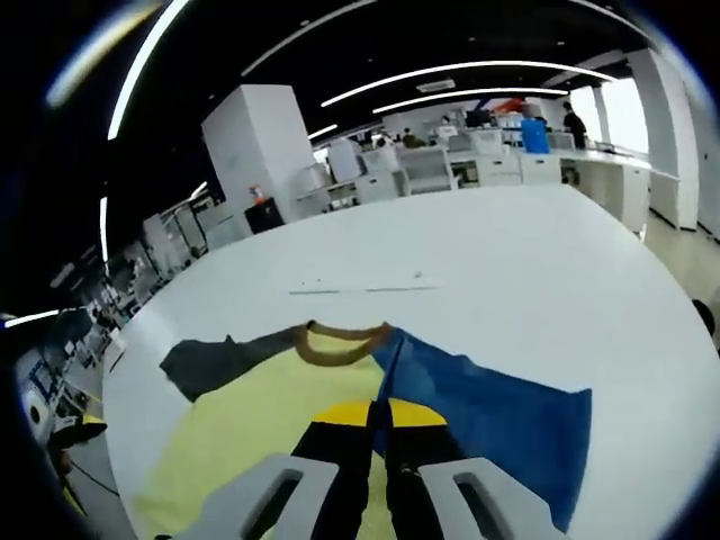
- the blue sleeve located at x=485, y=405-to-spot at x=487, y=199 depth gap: 0.44 metres
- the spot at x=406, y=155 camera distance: 1.86 metres
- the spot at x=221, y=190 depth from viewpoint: 2.62 metres
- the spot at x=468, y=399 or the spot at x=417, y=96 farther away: The spot at x=417, y=96
